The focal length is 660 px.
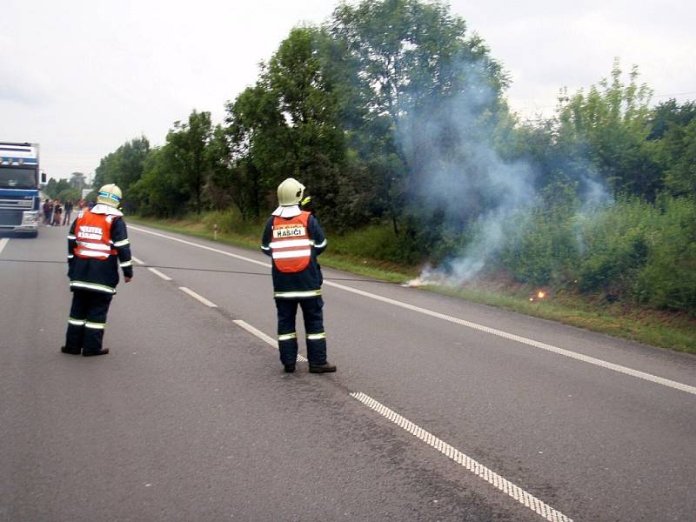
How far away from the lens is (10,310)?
10047 mm

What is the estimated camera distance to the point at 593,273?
12641 mm

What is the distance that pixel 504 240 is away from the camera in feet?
50.1

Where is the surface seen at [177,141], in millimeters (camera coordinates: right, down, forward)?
(-12933, -9096, 50531)

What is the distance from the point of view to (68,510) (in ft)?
12.2

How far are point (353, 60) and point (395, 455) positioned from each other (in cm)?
1536

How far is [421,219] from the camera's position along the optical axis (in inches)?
729

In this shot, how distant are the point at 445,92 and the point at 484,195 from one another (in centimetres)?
286

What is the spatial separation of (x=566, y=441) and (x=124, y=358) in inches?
184

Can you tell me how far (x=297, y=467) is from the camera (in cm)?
432

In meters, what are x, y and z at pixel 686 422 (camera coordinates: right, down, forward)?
(2.75, 1.31, 5.40)

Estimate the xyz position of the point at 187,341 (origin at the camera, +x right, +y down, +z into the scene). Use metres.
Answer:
(-1.97, 0.99, 8.17)

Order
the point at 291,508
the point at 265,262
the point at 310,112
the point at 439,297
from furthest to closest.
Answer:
1. the point at 310,112
2. the point at 265,262
3. the point at 439,297
4. the point at 291,508

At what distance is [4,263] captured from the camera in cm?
1673

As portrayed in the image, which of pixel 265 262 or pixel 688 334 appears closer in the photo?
pixel 688 334

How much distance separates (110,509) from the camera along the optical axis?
3.72 metres

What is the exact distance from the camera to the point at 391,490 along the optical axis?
4.02 meters

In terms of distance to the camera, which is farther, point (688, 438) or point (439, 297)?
point (439, 297)

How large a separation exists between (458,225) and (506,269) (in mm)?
2759

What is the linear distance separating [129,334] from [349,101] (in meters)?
11.5

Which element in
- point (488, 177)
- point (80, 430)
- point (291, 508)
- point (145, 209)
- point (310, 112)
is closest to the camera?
point (291, 508)

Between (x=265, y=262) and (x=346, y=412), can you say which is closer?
(x=346, y=412)

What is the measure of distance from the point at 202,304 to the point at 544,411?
6.85 m
